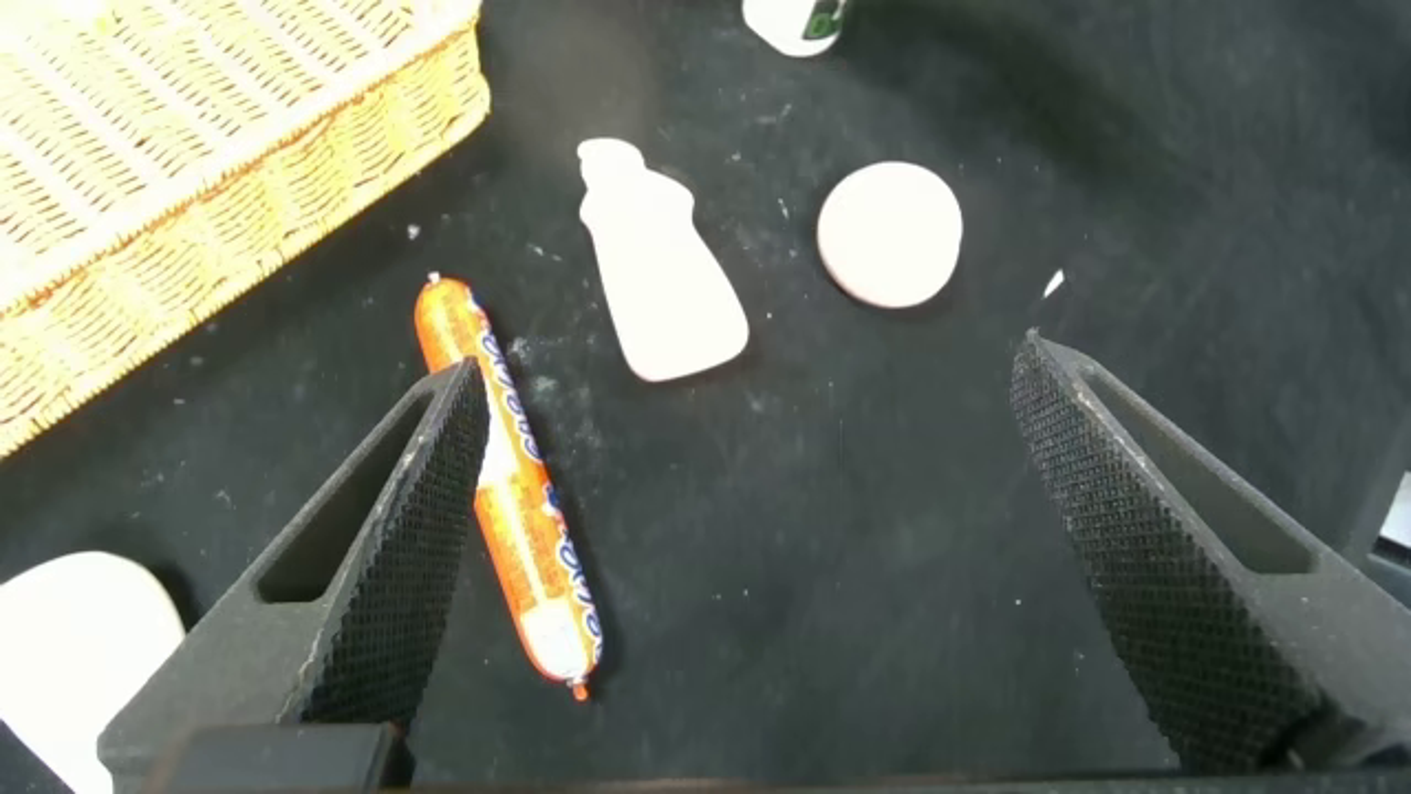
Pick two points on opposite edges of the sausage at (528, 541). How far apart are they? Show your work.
Physical span ~ 17.5 cm
Opposite edges: (435, 276), (584, 700)
Span in the image = sqrt((584 - 435)**2 + (700 - 276)**2) = 449 px
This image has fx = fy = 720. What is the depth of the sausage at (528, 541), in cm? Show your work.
Distance = focal length * physical span / span in the image = 720 * 17.5 / 449 = 28.1 cm
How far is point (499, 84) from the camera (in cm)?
35.8
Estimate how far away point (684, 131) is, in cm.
36.6
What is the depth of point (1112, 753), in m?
0.29
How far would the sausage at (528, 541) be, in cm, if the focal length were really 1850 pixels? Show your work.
Distance = focal length * physical span / span in the image = 1850 * 17.5 / 449 = 72.1 cm
